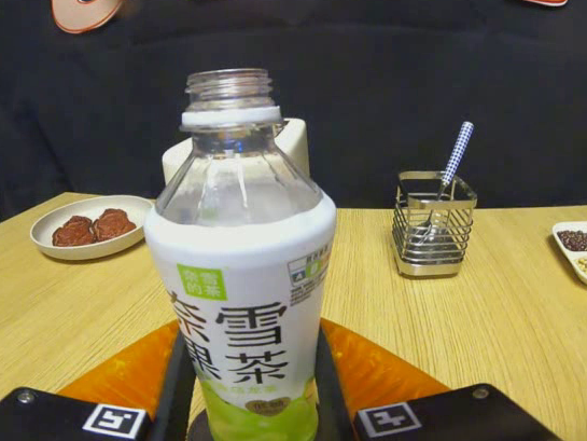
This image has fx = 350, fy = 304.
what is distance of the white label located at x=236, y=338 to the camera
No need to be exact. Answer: about 0.10 m
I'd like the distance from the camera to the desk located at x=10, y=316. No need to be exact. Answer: about 0.24 m
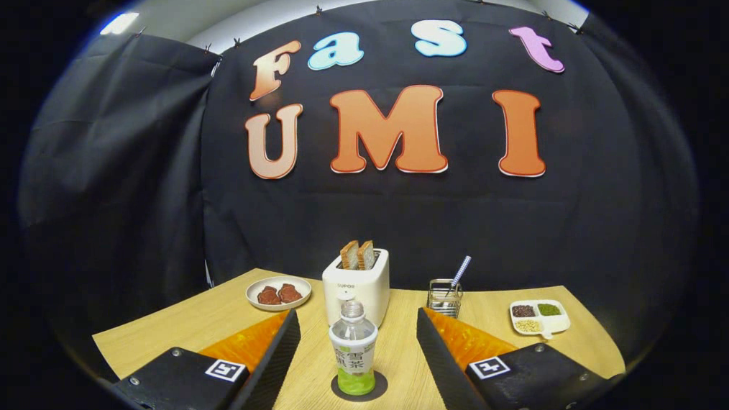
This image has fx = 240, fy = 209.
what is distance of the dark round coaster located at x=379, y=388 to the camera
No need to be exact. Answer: about 0.24 m
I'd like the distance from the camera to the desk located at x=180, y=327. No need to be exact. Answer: about 0.33 m
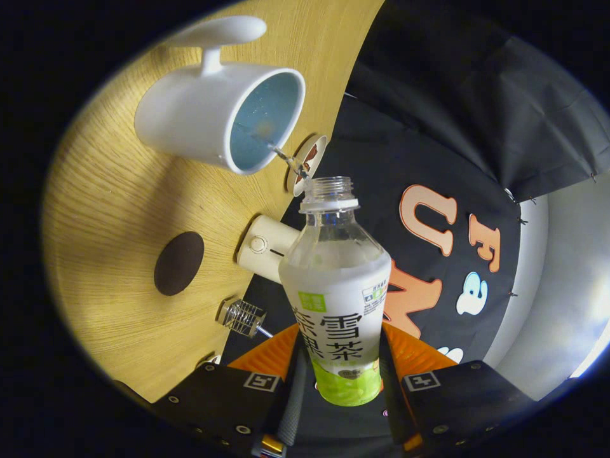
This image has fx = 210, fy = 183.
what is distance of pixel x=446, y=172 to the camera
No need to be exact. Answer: about 0.79 m
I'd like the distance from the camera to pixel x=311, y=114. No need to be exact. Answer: about 0.37 m
